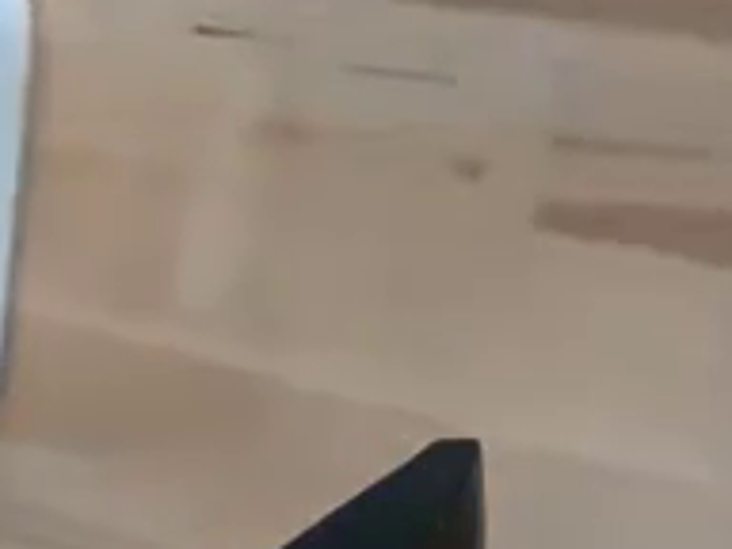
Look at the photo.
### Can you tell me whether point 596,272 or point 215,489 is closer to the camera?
Point 596,272

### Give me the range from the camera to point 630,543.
Roughly 9.9 in

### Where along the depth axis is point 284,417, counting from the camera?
Roughly 11.7 in

